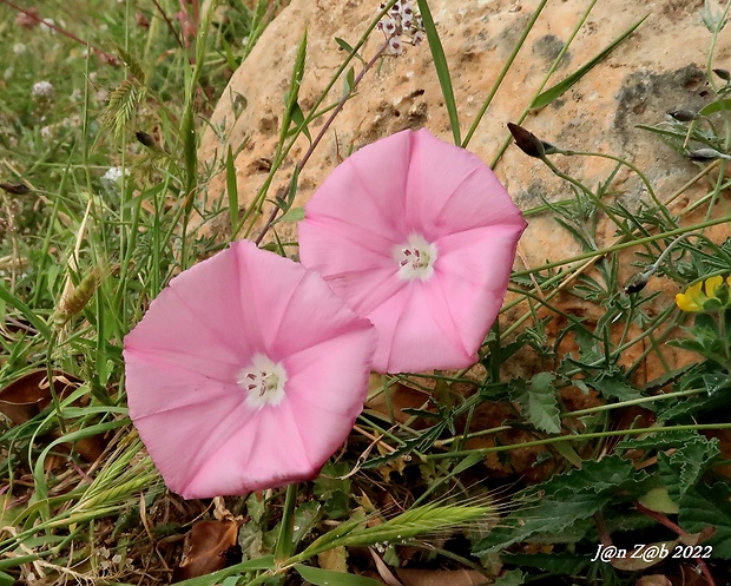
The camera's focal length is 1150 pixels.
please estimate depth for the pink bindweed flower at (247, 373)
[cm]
17.6 centimetres
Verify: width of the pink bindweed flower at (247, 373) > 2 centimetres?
Yes
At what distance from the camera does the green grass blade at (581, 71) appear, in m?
0.193 metres
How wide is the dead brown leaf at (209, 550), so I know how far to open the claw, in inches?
0.3 inches
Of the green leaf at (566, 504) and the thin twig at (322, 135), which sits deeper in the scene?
The thin twig
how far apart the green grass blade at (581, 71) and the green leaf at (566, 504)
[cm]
7.2 centimetres
